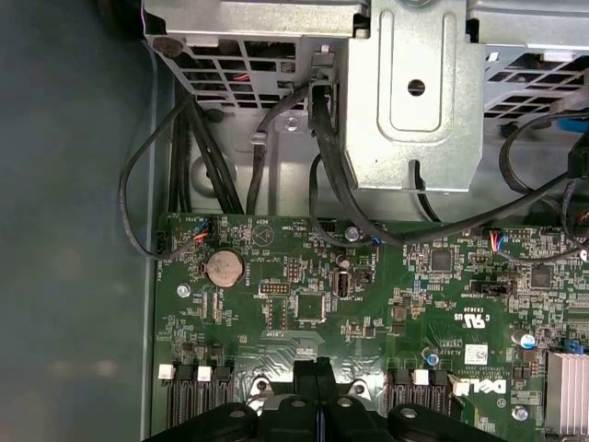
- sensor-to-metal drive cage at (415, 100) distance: 5.0 in
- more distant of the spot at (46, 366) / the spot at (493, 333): The spot at (493, 333)
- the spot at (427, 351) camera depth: 8.2 in
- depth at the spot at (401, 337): 8.2 in
